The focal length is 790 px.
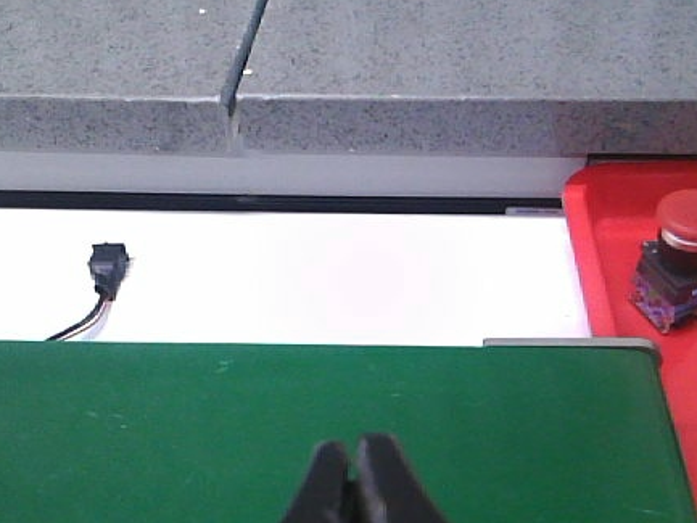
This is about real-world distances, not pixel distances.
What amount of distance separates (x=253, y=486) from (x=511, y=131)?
0.27 meters

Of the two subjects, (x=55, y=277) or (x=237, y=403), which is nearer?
(x=237, y=403)

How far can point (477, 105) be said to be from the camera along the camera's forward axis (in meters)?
0.46

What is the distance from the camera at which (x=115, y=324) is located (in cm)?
47.3

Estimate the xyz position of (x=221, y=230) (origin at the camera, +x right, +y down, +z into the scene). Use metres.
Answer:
(-0.085, -0.020, 0.529)

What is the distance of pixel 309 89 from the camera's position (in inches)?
18.63

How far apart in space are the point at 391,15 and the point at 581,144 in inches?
6.15

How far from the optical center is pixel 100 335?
0.47 m

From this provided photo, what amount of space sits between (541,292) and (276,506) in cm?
23.7

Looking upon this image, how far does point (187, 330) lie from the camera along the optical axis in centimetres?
46.7

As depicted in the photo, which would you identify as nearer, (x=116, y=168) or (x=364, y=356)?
(x=364, y=356)

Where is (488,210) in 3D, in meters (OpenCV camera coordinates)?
(0.096, -0.035, 0.543)

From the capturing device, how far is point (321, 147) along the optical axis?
0.49 m

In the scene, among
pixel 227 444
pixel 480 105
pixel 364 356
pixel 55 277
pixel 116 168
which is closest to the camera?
pixel 227 444

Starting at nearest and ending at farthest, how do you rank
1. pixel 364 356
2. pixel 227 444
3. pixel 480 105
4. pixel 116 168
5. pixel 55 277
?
pixel 227 444, pixel 364 356, pixel 480 105, pixel 55 277, pixel 116 168

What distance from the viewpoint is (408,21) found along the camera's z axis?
0.53 m

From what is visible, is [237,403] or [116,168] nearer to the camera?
[237,403]

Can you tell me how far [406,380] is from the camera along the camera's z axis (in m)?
0.35

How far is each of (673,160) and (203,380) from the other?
315mm

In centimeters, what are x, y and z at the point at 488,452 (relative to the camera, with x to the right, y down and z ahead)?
(5.7, 7.8, 32.0)

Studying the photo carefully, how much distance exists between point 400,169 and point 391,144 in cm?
4.0

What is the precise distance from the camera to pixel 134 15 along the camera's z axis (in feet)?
1.79

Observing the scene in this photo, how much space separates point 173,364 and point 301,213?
0.673 ft
